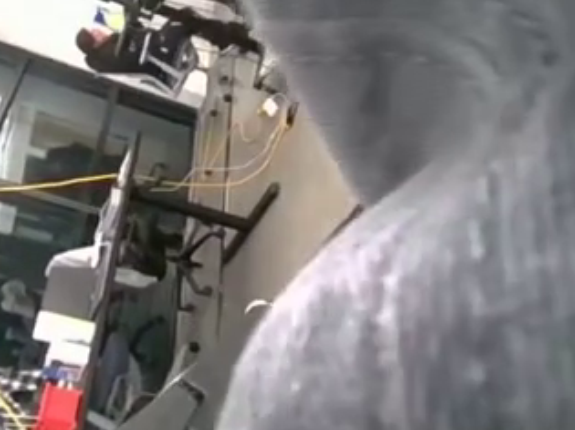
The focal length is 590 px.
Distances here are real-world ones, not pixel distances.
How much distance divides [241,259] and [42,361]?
58.17 inches

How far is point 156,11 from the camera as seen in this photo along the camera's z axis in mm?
3761

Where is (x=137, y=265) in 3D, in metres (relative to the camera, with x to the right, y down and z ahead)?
(-0.925, 0.310, 3.642)

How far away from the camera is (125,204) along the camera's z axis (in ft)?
10.141

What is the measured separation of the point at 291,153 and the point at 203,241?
116.9cm

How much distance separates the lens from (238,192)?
4135 mm

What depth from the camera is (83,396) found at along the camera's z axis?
233.9 cm

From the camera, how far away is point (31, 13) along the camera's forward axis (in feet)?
16.475

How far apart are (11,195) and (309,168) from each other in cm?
264.5

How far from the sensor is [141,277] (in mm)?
3617

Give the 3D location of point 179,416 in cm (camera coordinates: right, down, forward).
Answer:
(-1.2, 2.3, 6.7)

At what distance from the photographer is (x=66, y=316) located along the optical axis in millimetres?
2550

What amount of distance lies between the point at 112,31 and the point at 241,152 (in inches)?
47.13

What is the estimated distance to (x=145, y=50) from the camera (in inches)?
155.11

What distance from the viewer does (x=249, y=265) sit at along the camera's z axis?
360.3 centimetres

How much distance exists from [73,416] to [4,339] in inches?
81.52

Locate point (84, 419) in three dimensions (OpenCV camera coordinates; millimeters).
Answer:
(-807, 817, 2322)
